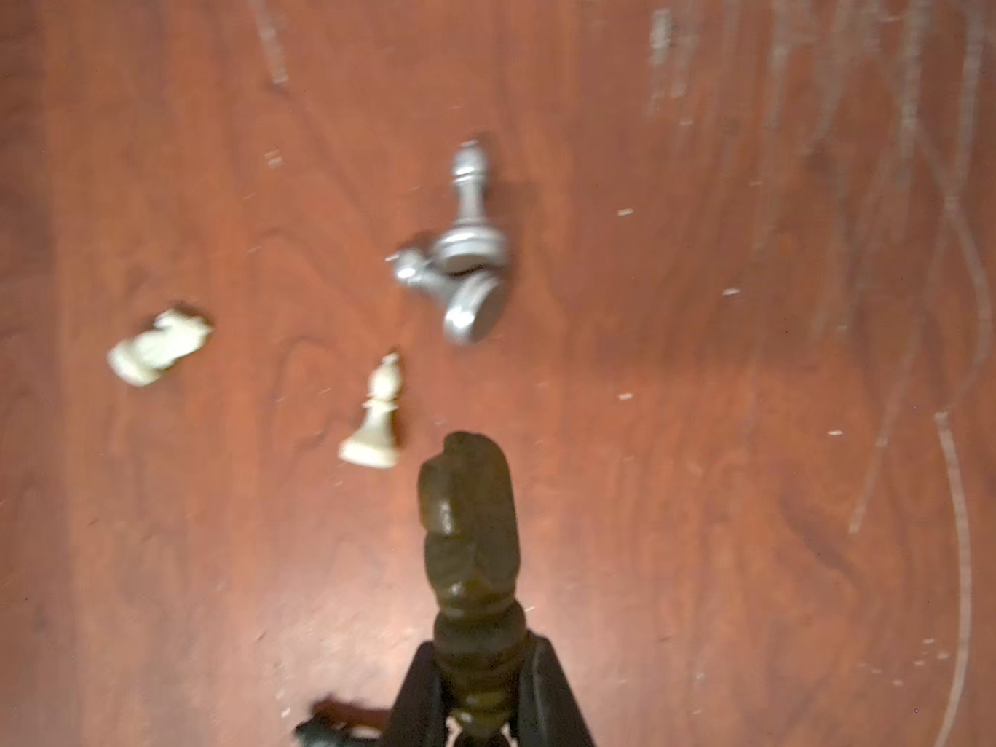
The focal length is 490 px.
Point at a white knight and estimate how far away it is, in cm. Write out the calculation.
Location: (159, 344)
Edges: (118, 375), (201, 316)
Apparent size = √((201 - 118)² + (375 - 316)²) = 102 px
Actual size ≈ 4.1 cm
Depth = focal length · actual size / apparent size = 490 · 4.1 / 102 = 19.7 cm
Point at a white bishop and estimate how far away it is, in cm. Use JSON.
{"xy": [375, 416], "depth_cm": 17.7}
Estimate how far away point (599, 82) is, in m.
0.163
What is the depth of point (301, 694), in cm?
19.9
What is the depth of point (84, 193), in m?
0.196
